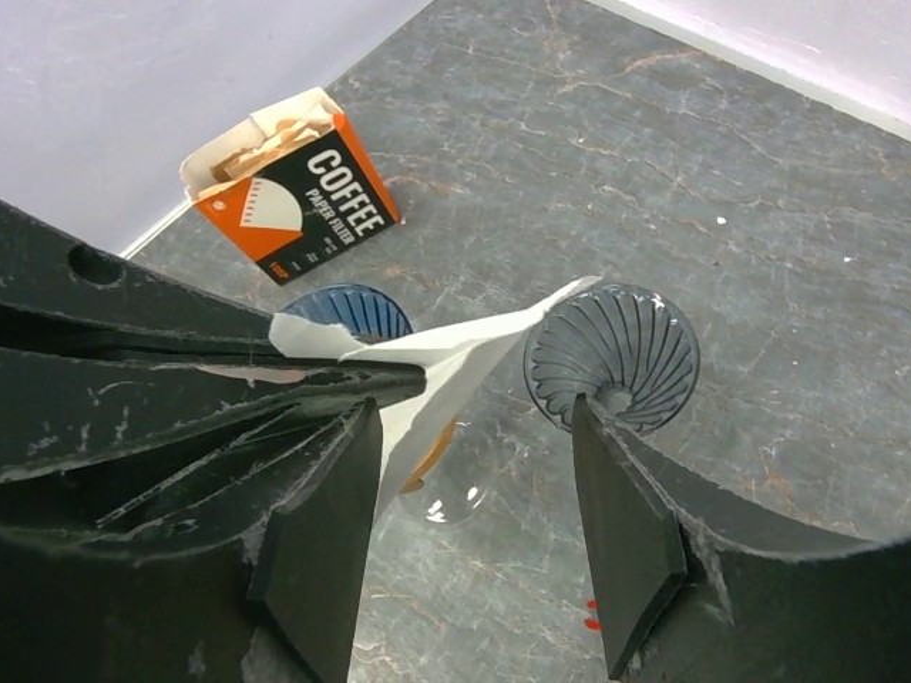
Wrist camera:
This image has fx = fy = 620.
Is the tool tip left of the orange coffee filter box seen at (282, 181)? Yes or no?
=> No.
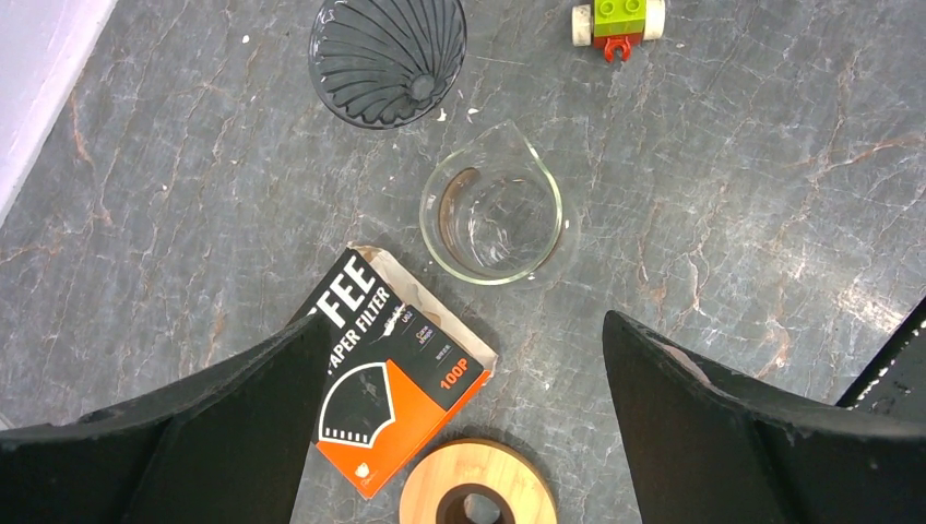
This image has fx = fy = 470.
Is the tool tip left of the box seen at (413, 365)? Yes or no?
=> No.
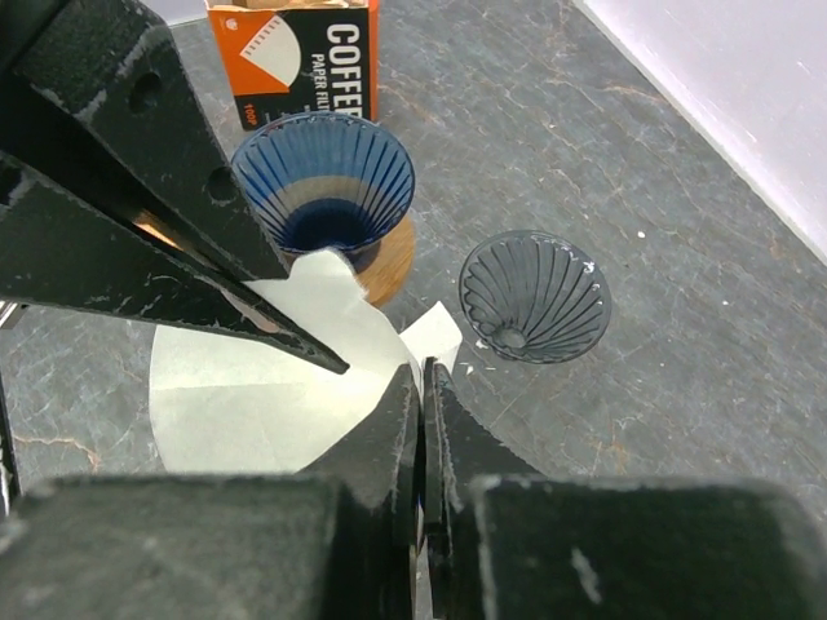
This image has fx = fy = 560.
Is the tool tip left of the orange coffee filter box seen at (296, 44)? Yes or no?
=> No.
